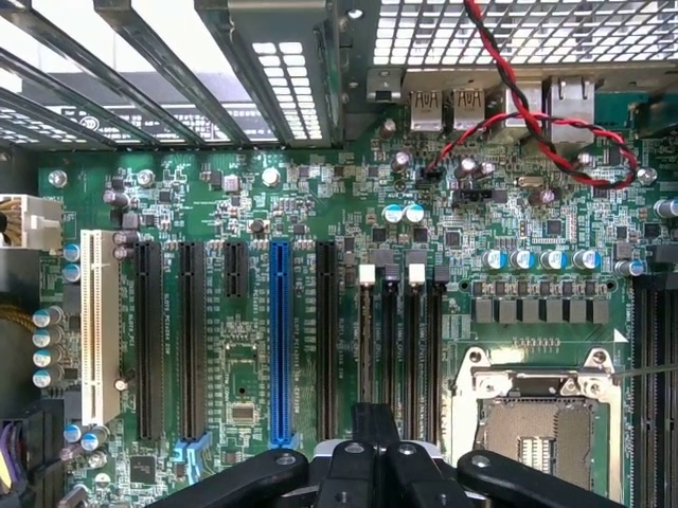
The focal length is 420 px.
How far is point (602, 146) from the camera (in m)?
0.189
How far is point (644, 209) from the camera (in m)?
0.188
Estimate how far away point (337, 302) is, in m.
0.191
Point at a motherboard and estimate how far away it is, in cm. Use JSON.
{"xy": [241, 295], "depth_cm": 18.6}
